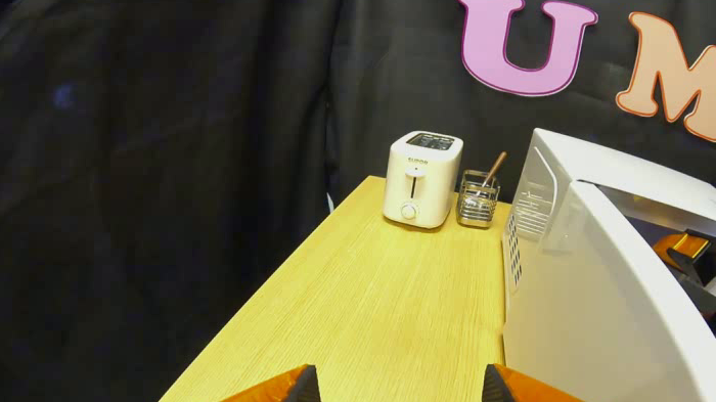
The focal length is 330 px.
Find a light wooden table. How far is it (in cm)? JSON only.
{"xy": [385, 337], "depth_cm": 35.9}
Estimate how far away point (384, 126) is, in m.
0.774
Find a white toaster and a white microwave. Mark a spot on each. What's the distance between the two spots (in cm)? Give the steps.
White toaster: at (421, 179), depth ≈ 55.6 cm
White microwave: at (619, 265), depth ≈ 18.1 cm
Difference in the image plane ≈ 16.8 cm
Depth difference = 55.6 - 18.1 = 37.5 cm
Total distance = √(difference in the image plane² + depth difference²) = √(16.8² + 37.5²) = 41.1 cm
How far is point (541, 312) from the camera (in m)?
0.290
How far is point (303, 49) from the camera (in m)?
0.595
